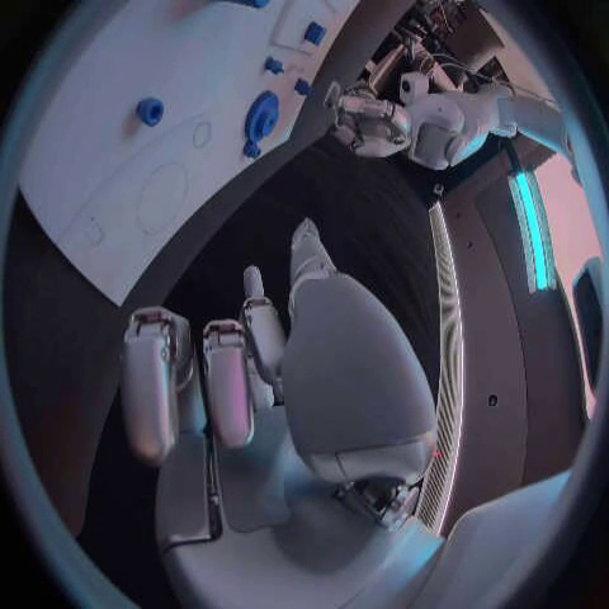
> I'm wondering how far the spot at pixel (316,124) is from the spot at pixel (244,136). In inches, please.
14.8
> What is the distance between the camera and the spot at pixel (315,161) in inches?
39.8
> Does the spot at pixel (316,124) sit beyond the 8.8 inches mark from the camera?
Yes
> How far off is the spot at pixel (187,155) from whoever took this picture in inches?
4.7
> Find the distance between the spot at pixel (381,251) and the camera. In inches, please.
40.4
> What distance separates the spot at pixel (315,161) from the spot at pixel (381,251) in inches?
26.1
